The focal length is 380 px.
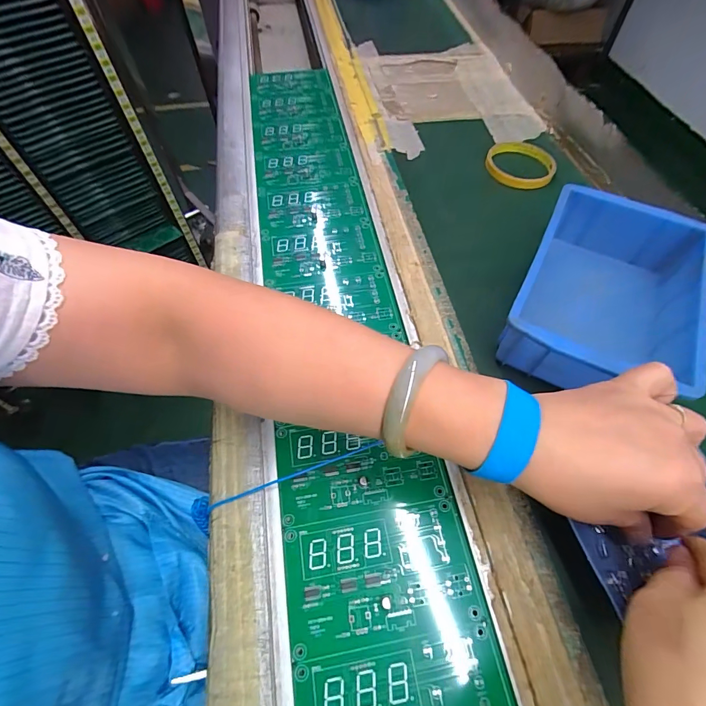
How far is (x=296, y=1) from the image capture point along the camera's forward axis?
1.179 metres

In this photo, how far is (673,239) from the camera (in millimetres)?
349

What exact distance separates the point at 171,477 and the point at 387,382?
332 millimetres

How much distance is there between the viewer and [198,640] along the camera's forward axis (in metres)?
0.338

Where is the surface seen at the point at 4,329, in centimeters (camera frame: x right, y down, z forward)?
(-15.1, -1.0, 16.8)

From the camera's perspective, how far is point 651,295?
0.349 meters

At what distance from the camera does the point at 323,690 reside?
0.694ft

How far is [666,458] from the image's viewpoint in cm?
17.8

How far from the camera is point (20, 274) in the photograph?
17.0 cm

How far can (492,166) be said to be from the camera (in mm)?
479

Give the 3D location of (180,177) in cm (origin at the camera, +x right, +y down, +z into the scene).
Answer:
(-60.1, -61.0, 135.4)

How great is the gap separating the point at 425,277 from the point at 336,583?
0.272m

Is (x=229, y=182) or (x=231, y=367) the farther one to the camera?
(x=229, y=182)

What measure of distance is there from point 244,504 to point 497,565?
17.2cm

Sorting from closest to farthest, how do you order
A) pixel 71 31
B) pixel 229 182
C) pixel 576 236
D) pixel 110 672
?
pixel 110 672
pixel 576 236
pixel 229 182
pixel 71 31

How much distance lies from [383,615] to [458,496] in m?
0.092

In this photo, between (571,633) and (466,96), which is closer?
(571,633)

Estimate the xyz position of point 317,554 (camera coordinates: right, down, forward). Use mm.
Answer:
(-24, 136, 251)

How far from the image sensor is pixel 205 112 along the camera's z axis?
224.8cm

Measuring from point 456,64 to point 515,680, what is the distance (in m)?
0.794

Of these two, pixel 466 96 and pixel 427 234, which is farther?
pixel 466 96

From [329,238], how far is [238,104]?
306 mm

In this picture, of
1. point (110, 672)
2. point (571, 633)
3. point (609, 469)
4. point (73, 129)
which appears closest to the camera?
point (609, 469)
